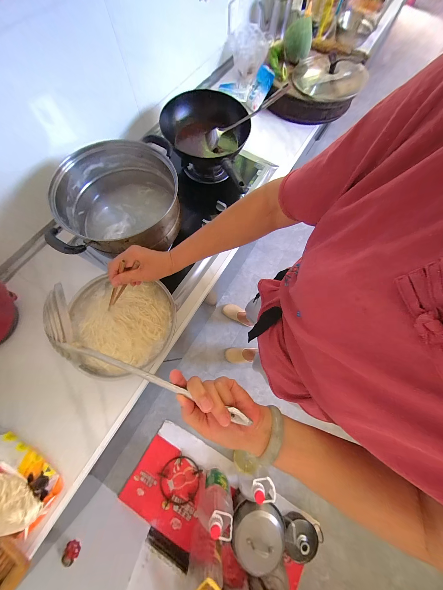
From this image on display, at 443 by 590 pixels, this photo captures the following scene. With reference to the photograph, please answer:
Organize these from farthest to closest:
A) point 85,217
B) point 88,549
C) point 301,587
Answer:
point 301,587, point 88,549, point 85,217

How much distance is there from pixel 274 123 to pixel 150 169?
2.015 ft

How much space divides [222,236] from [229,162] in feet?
1.41

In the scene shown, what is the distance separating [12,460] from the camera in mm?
487

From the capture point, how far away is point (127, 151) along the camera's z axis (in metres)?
0.55

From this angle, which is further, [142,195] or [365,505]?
[142,195]

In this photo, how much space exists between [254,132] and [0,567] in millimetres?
1472

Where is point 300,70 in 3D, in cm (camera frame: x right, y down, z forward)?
(33.7, -96.3, 82.4)

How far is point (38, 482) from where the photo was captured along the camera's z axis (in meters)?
0.46

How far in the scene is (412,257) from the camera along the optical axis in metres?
0.16

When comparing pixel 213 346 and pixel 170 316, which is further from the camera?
pixel 213 346

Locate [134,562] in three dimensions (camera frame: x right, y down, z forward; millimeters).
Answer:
(-380, 1168, 837)

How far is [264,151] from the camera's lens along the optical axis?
2.652ft

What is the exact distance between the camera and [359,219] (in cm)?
20.4

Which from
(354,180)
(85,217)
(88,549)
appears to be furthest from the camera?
(88,549)

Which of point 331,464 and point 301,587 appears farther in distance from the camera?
point 301,587

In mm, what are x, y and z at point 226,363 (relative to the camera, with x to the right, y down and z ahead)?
(35, 452, 1262)

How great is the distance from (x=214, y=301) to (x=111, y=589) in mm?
1291

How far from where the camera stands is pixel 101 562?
2.520 ft

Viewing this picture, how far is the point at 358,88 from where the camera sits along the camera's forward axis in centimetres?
77.4

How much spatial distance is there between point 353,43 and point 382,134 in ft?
4.67

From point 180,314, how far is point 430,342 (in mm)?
577

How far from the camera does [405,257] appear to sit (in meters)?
0.16
